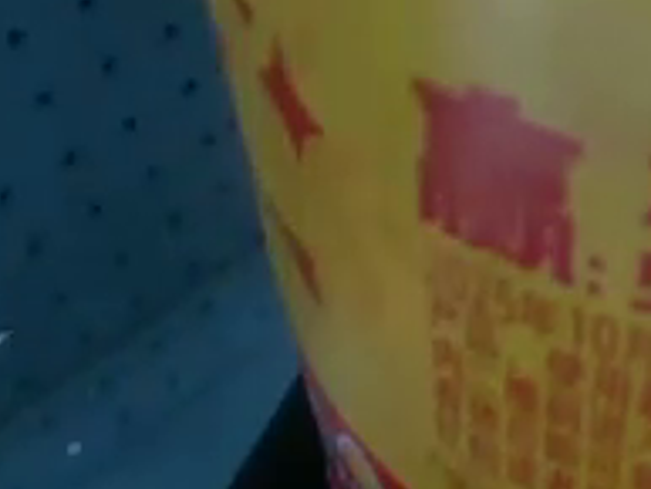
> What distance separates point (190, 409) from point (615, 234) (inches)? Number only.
17.9
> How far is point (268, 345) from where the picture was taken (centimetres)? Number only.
50.9
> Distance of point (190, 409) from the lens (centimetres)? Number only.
48.6
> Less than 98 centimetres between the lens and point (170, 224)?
yes
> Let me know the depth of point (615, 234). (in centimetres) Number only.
4.3
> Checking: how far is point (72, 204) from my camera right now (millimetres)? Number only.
420
